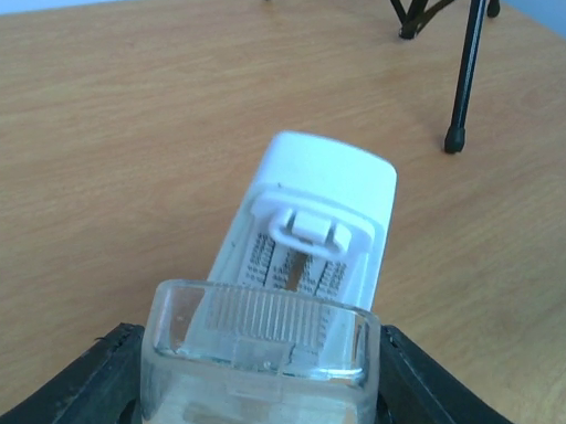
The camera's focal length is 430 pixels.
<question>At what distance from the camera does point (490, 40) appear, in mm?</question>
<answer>about 622 millimetres</answer>
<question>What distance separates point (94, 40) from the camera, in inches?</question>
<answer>about 19.0 inches</answer>
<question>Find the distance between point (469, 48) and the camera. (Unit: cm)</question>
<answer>about 41.6 centimetres</answer>
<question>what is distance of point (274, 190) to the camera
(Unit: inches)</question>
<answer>about 4.5 inches</answer>
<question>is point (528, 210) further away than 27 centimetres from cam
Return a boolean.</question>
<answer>true</answer>
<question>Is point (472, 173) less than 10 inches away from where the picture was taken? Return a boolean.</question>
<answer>false</answer>
